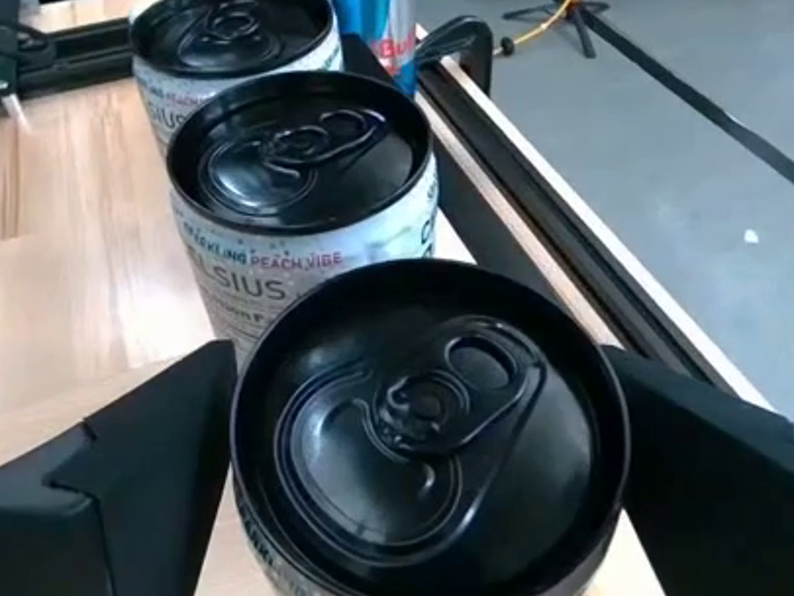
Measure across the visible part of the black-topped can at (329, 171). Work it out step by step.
Actual size: about 5.8 cm
Opposite edges: (188, 250), (426, 118)
Size in pixels = sqrt((426 - 188)^2 + (250 - 118)^2) = 272 px
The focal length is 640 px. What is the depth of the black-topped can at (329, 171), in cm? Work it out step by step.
Distance from the camera = focal length * actual size / size in pixels = 640 * 5.8 / 272 = 13.6 cm
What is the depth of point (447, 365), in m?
0.092
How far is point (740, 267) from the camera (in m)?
1.470
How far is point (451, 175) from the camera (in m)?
0.443
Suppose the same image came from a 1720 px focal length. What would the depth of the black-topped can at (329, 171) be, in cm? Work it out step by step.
Distance from the camera = focal length * actual size / size in pixels = 1720 * 5.8 / 272 = 36.7 cm
